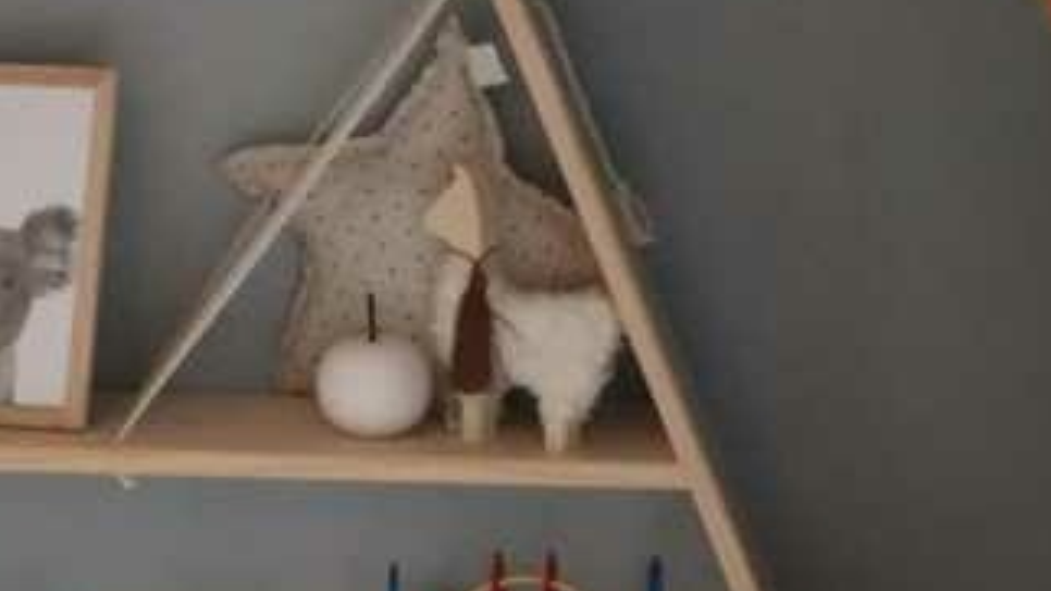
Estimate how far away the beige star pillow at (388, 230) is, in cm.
257.4
